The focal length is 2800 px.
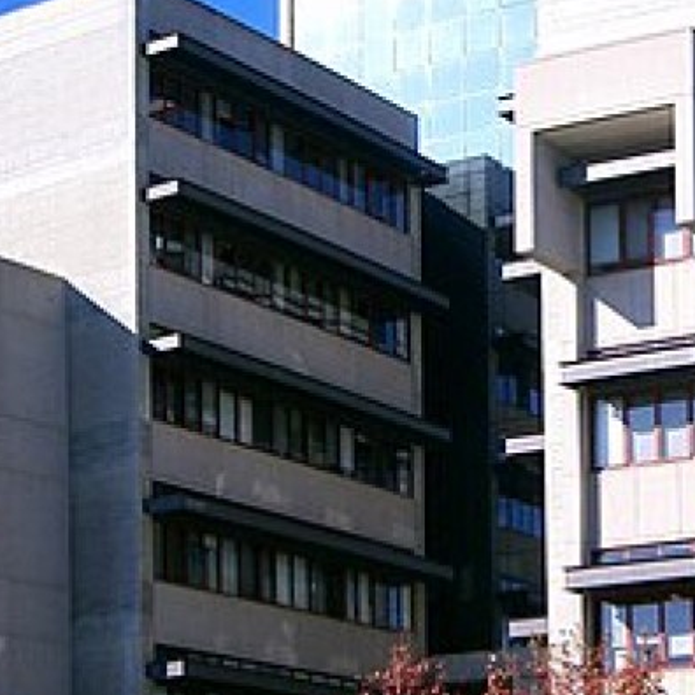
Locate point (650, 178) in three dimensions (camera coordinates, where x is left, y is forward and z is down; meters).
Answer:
(-6.15, 56.87, -3.44)

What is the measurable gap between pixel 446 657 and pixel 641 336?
15586mm

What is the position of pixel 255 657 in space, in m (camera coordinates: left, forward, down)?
(2.25, 68.09, 7.54)

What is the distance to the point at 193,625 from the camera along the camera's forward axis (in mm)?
66094

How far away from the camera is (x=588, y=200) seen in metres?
58.1

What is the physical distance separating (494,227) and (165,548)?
17.9 m

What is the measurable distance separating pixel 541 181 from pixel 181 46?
12.7 m

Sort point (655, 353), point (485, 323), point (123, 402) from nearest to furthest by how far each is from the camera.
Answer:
point (655, 353)
point (123, 402)
point (485, 323)

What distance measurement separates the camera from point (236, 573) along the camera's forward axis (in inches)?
2686

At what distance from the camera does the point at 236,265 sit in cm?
6962

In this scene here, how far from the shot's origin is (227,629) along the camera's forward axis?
67.3m

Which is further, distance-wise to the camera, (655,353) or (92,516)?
(92,516)

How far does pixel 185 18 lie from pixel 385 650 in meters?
17.3

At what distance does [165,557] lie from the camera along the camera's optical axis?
65.8 meters

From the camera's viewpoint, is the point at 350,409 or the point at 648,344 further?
the point at 350,409

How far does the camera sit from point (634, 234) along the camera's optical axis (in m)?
57.6

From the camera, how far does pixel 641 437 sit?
5674 centimetres

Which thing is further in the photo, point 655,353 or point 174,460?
point 174,460

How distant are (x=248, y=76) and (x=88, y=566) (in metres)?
12.7

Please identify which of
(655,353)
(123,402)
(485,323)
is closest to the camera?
(655,353)

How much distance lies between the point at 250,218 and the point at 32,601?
438 inches

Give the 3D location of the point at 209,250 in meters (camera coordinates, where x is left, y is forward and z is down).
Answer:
(3.37, 68.70, -2.38)

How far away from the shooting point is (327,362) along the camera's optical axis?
7237cm
